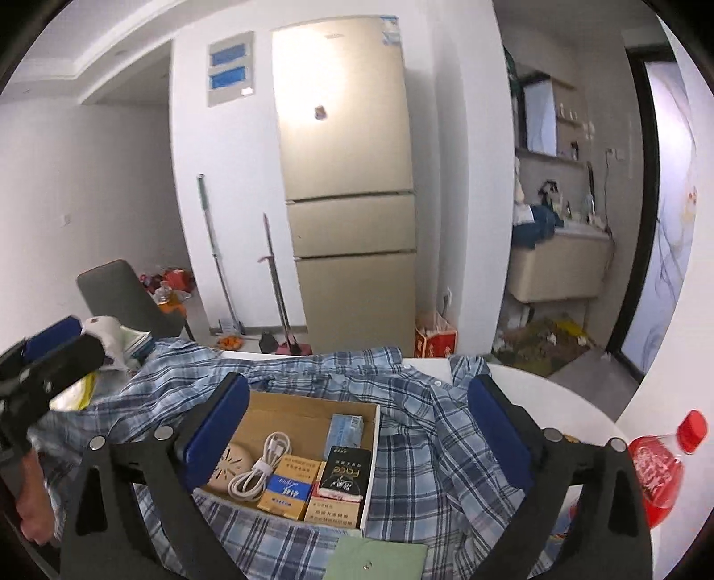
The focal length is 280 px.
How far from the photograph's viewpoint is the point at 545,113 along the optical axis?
1.183 metres

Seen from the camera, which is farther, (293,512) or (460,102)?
(460,102)

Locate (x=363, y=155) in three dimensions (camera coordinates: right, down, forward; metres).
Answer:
(0.029, -0.546, 0.951)

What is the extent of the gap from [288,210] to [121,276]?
76.9 cm

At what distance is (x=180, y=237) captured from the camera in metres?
2.923

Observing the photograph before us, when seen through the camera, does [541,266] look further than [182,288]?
No

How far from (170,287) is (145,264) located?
0.449 metres

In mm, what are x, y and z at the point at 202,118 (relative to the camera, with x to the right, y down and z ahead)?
(-965, -1126, 1250)

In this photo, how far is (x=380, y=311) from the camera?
1.247m

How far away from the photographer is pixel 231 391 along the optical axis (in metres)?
0.093

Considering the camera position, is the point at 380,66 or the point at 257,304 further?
the point at 257,304

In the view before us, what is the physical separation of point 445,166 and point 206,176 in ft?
4.720

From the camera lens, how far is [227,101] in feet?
3.972

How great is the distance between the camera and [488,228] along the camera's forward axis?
3.721ft

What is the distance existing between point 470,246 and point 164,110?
3.752 meters

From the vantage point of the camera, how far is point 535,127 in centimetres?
129.5

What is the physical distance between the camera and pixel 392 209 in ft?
3.432

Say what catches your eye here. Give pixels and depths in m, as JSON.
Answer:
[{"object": "white worktop", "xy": [558, 402], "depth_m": 0.342}]
